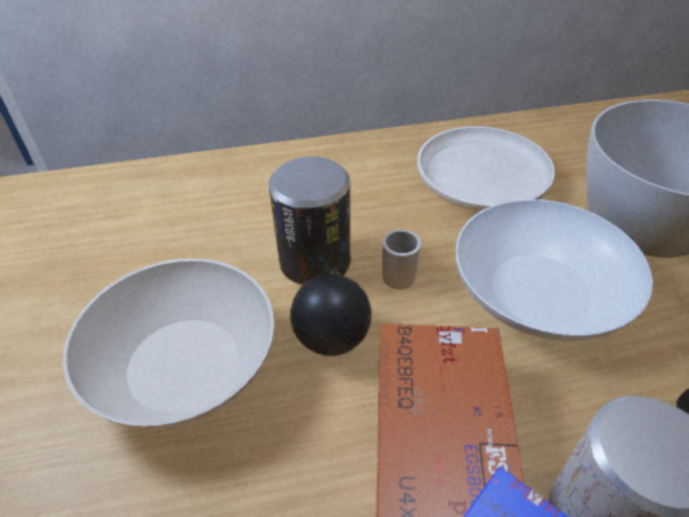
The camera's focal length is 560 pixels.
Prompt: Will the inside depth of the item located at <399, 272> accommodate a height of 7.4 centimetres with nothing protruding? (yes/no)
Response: No

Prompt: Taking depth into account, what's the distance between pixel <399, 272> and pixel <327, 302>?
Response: 10.7 centimetres

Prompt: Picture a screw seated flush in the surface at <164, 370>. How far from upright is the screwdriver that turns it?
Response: 0°

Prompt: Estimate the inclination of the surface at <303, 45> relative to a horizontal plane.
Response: 90°

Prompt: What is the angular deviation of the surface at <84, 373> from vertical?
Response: 33°

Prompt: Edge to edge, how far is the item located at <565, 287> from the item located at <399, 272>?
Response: 3.3 centimetres

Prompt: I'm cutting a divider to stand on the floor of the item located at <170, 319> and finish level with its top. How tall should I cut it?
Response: 4.5 centimetres

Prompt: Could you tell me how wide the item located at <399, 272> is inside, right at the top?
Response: 3.0 centimetres

